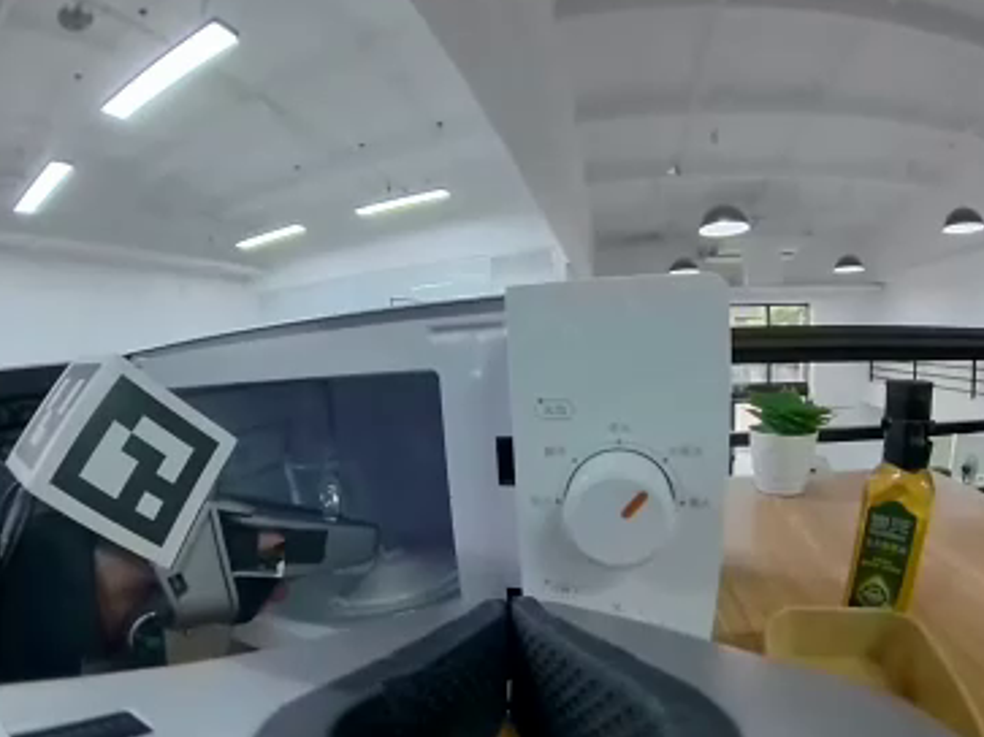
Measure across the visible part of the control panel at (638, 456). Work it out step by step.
Real size ≈ 7.9 cm
Opposite edges: (516, 456), (727, 456)
Size in pixels = 727 − 516 = 211 px
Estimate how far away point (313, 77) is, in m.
3.073
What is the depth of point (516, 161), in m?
2.483
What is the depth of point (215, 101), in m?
3.008
